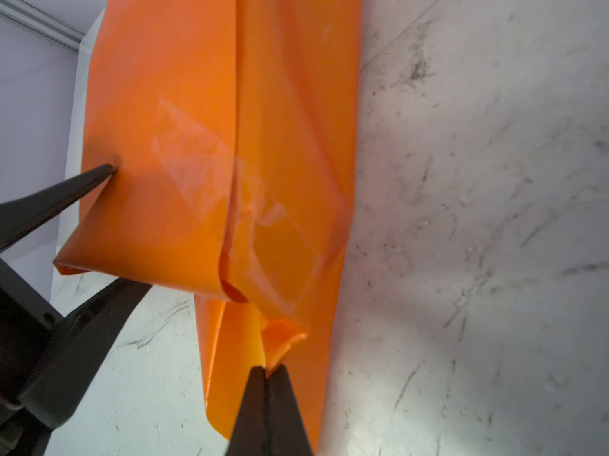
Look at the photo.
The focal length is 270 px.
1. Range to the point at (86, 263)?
Close to 11.2 centimeters.
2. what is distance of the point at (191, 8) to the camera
9.0 centimeters from the camera.
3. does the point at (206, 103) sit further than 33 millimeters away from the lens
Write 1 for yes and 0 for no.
1
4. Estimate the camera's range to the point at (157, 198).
The depth is 8.9 centimeters.
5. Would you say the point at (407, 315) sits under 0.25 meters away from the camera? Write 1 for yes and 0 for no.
1
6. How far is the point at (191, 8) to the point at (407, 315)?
13.5 centimeters or so.
